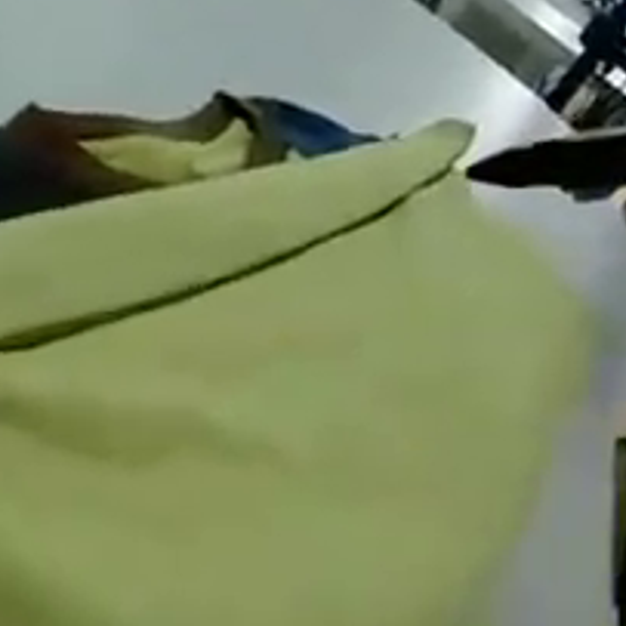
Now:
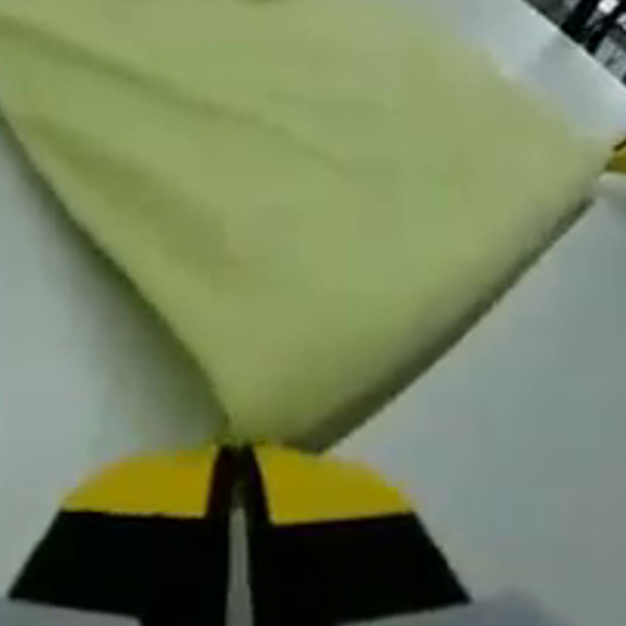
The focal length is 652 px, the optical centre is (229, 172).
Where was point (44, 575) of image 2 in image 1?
on the gripper
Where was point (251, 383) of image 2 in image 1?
out of view
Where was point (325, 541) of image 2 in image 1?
on the gripper
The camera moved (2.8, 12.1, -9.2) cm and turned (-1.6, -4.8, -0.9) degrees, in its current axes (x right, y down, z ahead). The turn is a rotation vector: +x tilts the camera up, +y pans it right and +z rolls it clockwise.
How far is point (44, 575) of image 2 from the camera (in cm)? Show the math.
Match in image 1: it moves with the camera, so can't triangulate
Depth ≈ 7.2 cm
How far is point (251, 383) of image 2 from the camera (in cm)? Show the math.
Match in image 1: out of view, so can't triangulate
Depth ≈ 14.3 cm
